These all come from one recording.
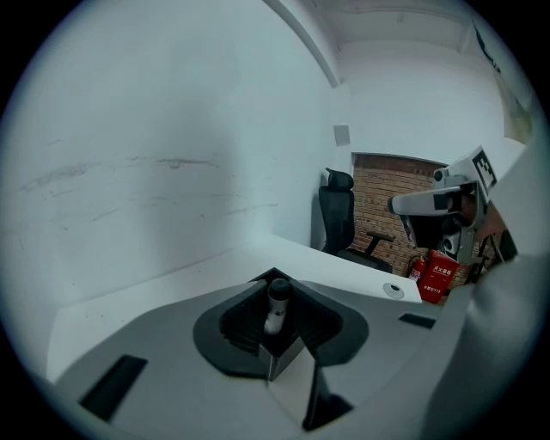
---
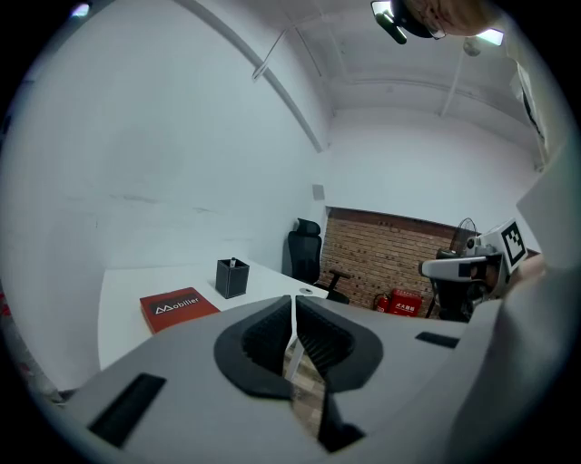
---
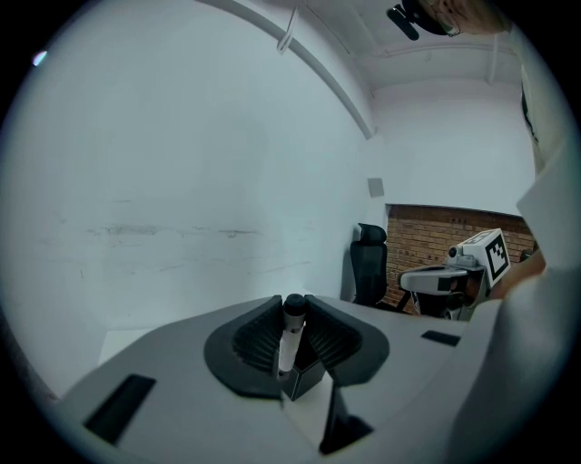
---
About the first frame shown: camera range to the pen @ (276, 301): 3.7 in
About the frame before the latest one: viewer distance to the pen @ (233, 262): 16.6 in
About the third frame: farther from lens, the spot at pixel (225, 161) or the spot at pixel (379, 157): the spot at pixel (379, 157)
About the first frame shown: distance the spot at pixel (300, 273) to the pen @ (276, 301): 10.3 in
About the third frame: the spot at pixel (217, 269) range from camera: 14.9 in
